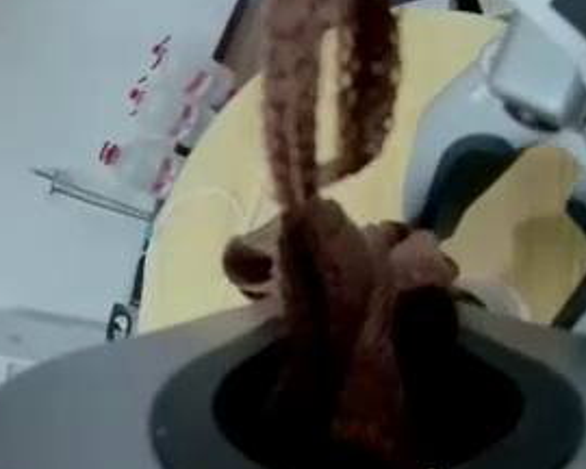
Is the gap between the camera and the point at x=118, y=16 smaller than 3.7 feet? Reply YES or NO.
NO.
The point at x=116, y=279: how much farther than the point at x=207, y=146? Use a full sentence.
Subtracting the depth of the point at x=207, y=146 from that of the point at x=116, y=279 gives 4.3 feet.
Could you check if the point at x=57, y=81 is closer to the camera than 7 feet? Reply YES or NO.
YES.
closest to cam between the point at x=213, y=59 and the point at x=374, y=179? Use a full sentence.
Of the point at x=213, y=59 and the point at x=374, y=179, nearest the camera position is the point at x=374, y=179.
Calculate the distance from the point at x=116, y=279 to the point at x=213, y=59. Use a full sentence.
As the crow flies, the point at x=116, y=279 to the point at x=213, y=59 is 4.7 feet.
